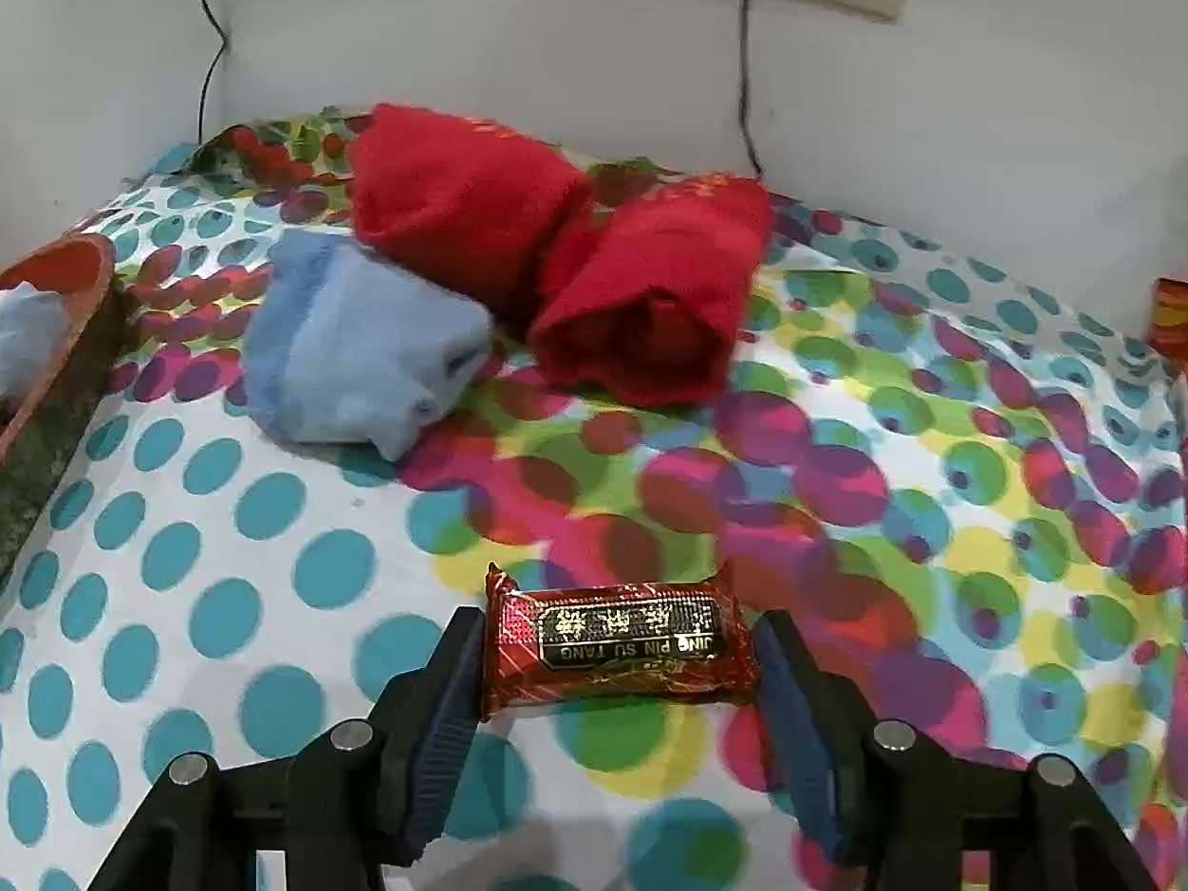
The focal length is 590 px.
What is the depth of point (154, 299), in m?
0.223
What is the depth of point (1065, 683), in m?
0.117
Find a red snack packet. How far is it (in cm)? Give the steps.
Pixel: (636, 635)
Edge pixels: (487, 641), (750, 641)
Span in pixels = 750 − 487 = 263 px
True span ≈ 5.2 cm
Distance = focal length × true span / span in pixels = 590 × 5.2 / 263 = 11.7 cm
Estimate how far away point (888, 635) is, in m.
0.131
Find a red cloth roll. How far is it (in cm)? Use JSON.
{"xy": [647, 318], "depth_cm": 15.3}
